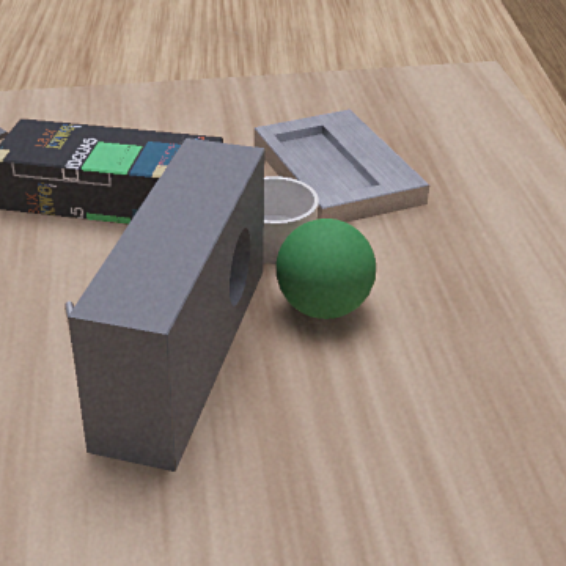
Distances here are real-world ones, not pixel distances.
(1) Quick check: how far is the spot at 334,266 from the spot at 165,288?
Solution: ~83 mm
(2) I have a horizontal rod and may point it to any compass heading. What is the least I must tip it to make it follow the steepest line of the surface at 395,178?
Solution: ~0 degrees
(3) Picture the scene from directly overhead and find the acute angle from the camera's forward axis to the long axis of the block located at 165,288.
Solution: ~13 degrees
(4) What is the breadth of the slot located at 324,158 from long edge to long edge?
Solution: ~27 mm
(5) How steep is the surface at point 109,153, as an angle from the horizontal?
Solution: ~0 degrees
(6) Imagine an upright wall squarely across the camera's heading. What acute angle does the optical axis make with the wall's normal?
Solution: ~37 degrees
